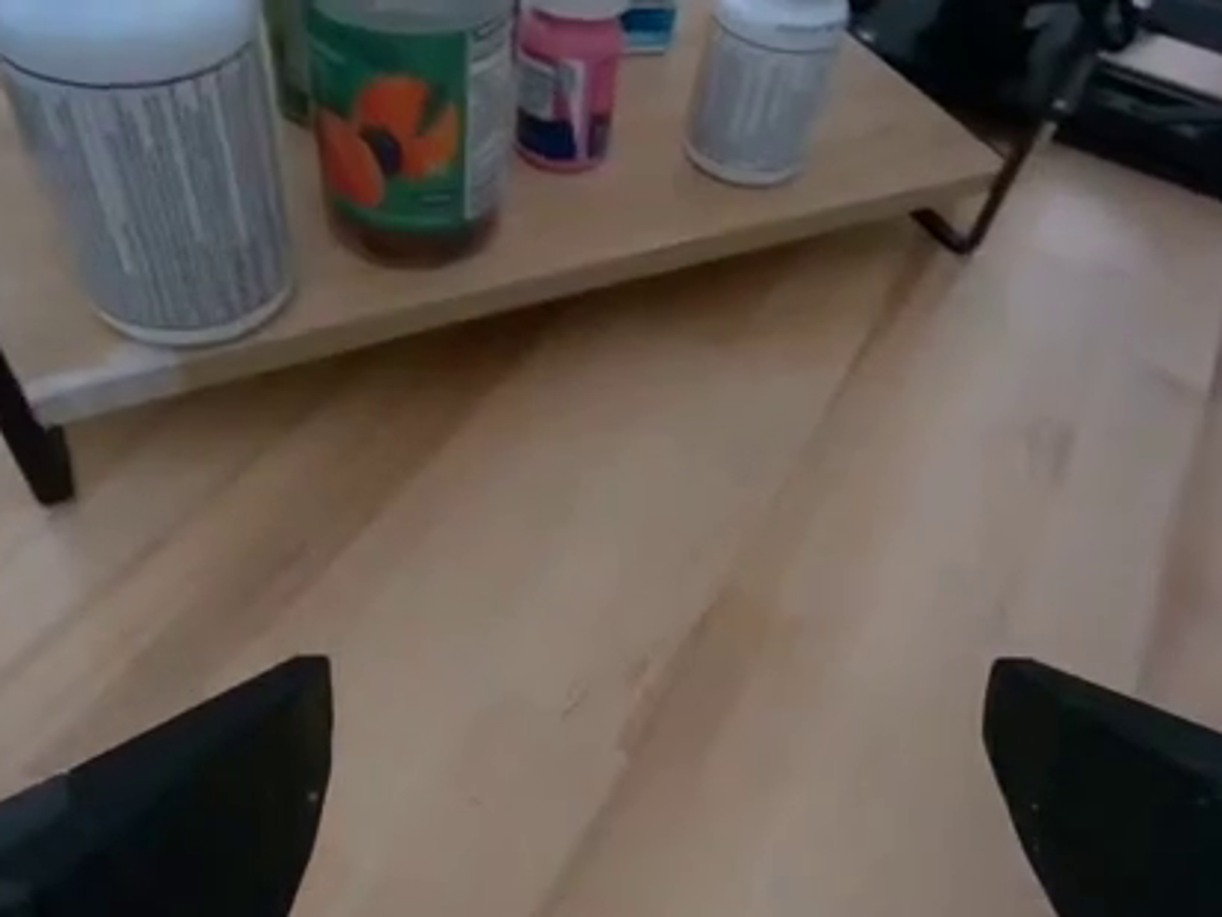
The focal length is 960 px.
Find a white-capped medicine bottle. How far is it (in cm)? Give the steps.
Location: (131, 72)
Edge pixels: (45, 177), (278, 152)
Span in the image = sqrt((278 - 45)^2 + (177 - 152)^2) = 234 px
True span: about 5.9 cm
Distance = focal length * true span / span in the image = 960 * 5.9 / 234 = 24.2 cm
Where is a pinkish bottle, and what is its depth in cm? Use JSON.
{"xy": [554, 54], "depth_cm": 33.7}
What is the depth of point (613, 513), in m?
0.33
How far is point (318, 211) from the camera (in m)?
0.33
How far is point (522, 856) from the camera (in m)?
0.26
